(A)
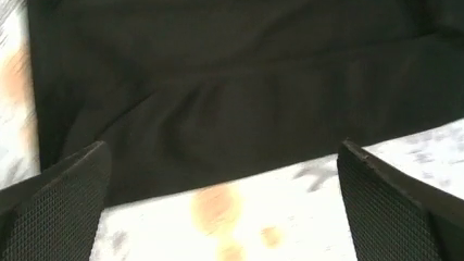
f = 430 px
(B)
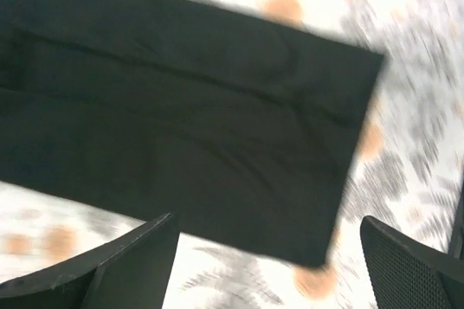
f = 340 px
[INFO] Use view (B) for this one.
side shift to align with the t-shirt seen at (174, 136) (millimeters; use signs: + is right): -95
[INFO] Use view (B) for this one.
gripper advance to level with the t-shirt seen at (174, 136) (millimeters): 169
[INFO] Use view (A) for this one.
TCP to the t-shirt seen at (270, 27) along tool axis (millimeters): 188
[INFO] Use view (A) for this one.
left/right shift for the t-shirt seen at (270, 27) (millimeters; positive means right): +36
